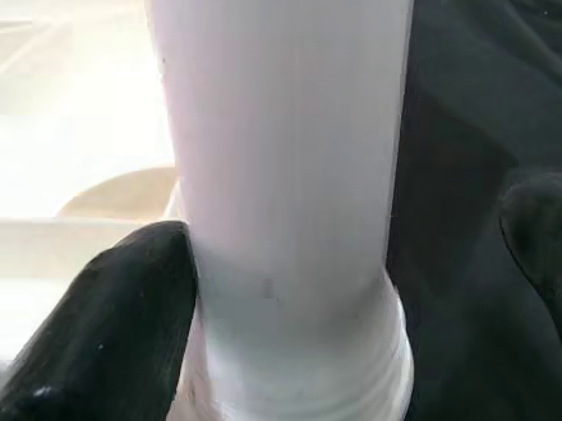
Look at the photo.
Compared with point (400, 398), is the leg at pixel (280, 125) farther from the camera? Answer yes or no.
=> no
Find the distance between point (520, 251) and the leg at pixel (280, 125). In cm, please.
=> roughly 4.9 cm
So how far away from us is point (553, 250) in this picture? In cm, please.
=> Looks like 7.7 cm.
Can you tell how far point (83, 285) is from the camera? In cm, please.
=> Around 7.2 cm.
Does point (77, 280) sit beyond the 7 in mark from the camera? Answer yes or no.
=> no
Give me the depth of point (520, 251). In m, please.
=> Point (520, 251) sits about 0.088 m away.
